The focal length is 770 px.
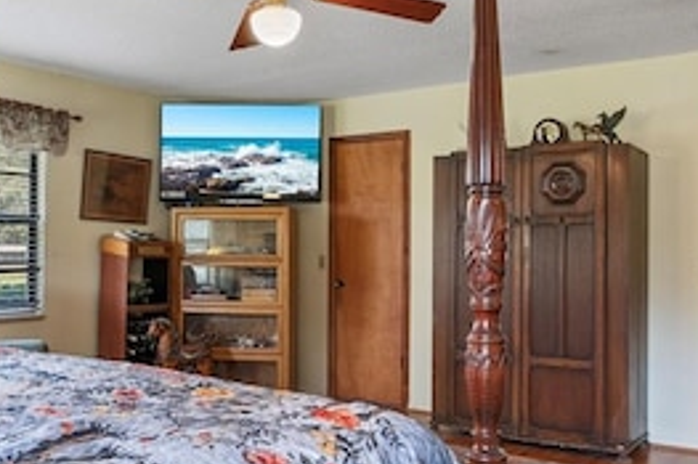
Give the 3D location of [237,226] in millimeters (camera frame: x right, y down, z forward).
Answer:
(-799, -37, 5392)

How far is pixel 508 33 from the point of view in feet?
13.0

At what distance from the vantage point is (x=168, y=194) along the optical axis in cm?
534

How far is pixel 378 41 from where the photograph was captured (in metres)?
4.12

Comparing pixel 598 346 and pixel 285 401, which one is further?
pixel 598 346

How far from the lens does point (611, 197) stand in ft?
13.6

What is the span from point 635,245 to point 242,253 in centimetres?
253

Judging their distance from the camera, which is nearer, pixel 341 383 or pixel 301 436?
pixel 301 436

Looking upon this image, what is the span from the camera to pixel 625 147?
415cm

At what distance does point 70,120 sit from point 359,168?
6.55ft

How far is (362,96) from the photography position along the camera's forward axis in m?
5.52

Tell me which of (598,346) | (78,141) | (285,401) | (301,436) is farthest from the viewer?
(78,141)

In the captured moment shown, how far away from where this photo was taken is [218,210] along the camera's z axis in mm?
5308

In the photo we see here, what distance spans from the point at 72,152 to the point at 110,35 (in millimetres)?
1192

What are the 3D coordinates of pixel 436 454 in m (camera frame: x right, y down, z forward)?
(0.16, 0.42, 1.46)

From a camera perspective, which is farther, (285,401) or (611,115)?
(611,115)

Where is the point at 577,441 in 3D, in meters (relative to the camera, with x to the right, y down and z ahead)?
(1.21, 1.13, 4.22)

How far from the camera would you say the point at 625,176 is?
13.6ft

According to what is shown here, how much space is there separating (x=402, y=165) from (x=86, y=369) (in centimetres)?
370

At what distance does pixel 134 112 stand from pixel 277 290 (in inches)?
62.3

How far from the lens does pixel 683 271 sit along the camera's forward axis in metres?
4.40

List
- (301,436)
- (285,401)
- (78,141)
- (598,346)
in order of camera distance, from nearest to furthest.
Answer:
(301,436) → (285,401) → (598,346) → (78,141)

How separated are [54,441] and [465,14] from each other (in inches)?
116
